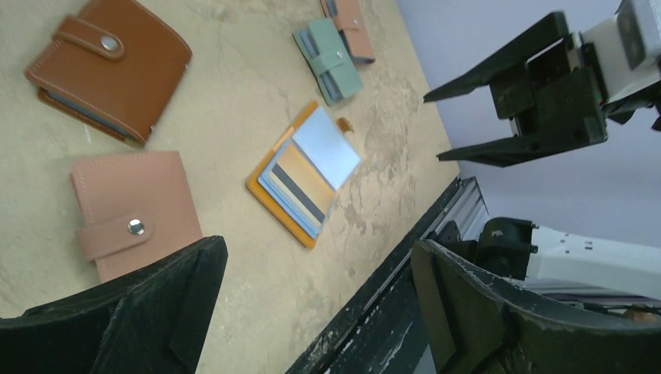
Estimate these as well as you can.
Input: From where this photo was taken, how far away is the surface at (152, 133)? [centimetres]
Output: About 27.7 cm
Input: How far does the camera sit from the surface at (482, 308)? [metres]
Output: About 0.080 m
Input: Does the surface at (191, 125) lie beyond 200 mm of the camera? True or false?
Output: True
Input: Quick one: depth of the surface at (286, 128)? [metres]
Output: About 0.391 m
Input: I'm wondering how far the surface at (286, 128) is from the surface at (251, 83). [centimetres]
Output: About 6.2 cm
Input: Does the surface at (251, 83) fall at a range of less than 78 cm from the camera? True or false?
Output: True
